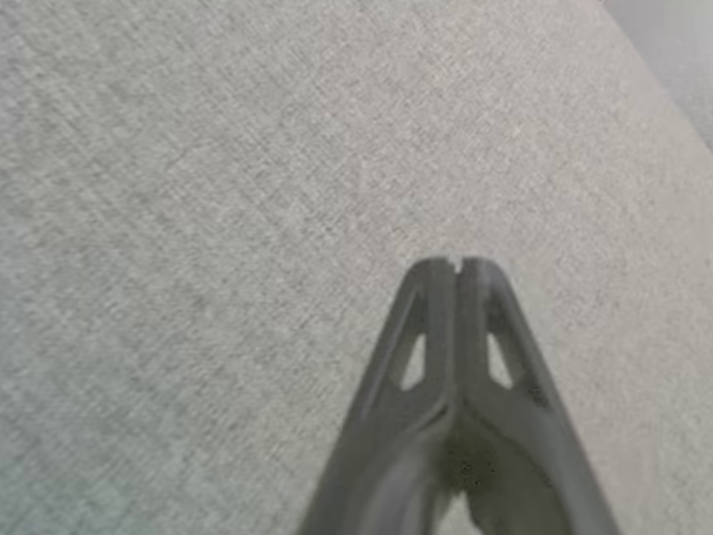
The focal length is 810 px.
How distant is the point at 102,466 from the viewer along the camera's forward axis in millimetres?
133

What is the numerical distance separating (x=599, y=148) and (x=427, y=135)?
9.7cm

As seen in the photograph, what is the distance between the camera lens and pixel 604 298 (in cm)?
23.9

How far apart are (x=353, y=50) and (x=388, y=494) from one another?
158 millimetres

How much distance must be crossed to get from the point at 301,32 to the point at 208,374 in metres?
0.093

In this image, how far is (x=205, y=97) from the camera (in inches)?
6.76

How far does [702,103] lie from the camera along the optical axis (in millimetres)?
633

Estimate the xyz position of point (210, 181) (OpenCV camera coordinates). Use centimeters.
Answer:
(-2.8, -1.7, 16.4)

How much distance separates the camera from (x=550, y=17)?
1.032 ft

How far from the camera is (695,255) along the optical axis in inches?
11.89

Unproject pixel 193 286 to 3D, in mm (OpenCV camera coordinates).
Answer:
(-29, 3, 153)

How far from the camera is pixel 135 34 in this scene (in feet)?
0.547

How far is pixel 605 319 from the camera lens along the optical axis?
23.4cm

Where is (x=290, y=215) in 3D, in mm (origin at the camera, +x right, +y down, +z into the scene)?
(-14, -11, 174)

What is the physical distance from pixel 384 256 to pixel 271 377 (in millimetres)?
44

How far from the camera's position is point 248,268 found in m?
0.162

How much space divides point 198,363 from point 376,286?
48mm
